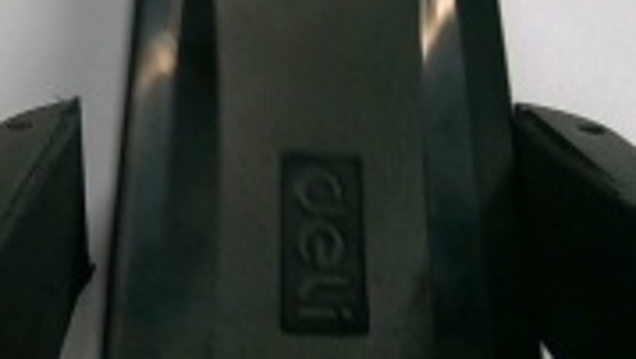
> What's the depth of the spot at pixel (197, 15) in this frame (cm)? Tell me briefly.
8.5 cm, roughly.
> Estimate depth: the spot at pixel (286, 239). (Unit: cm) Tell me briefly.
Roughly 7.9 cm.
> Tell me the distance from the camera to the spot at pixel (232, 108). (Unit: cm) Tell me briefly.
8.3 cm, roughly.
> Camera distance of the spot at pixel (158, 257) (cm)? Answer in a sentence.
The depth is 7.6 cm.
